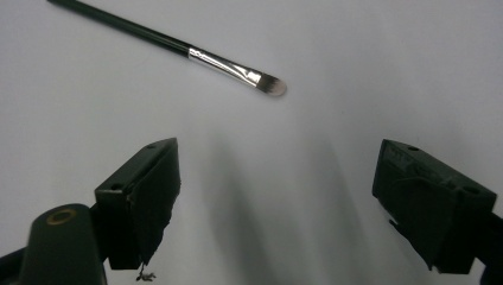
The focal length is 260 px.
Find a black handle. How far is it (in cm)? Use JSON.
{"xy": [178, 46], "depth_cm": 14.1}
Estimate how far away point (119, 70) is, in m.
0.14
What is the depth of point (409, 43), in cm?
13.6
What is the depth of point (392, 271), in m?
0.11
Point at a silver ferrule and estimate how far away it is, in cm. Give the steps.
Position in the image: (237, 71)
Edge pixels: (189, 52), (259, 80)
Size in the image = √((259 − 189)² + (80 − 52)²) = 75 px
True size ≈ 4.2 cm
Distance = focal length × true size / size in the image = 260 × 4.2 / 75 = 14.6 cm
